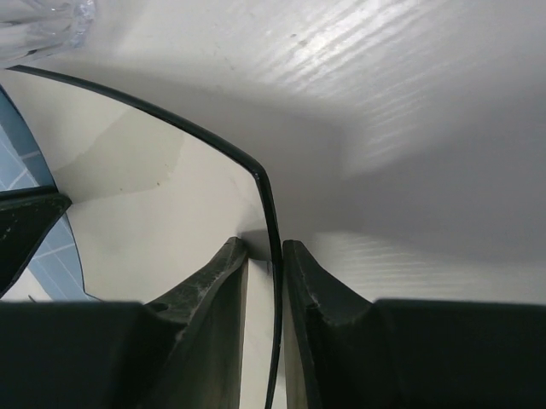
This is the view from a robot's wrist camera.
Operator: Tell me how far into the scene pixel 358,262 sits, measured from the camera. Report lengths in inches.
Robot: About 6.1 in
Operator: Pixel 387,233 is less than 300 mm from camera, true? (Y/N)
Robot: Y
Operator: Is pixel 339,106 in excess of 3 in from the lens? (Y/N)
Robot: Y
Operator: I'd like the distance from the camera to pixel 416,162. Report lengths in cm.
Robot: About 11.9 cm
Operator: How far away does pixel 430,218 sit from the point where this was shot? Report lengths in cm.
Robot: About 12.7 cm
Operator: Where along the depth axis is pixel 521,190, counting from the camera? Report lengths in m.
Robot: About 0.107 m
